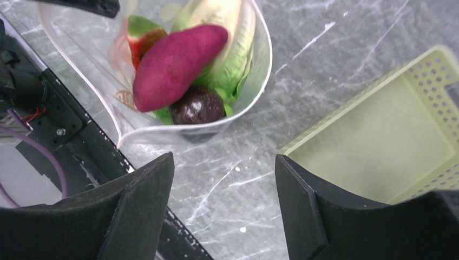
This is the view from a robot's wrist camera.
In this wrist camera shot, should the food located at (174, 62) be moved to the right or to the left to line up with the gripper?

right

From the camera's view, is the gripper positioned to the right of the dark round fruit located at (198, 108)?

yes

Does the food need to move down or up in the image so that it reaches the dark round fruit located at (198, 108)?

down

